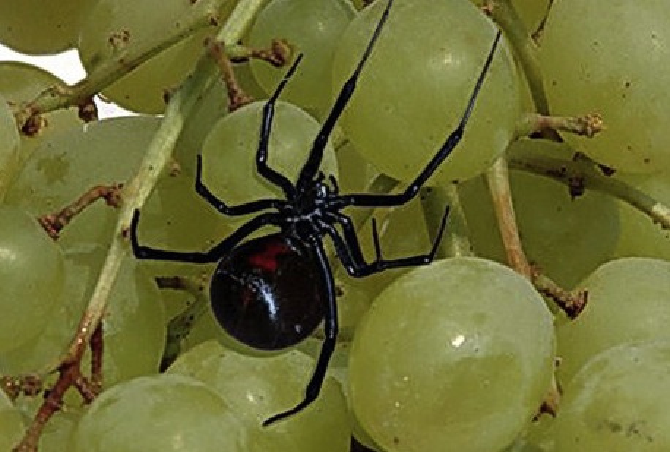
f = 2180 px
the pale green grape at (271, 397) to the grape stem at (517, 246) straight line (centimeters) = 3
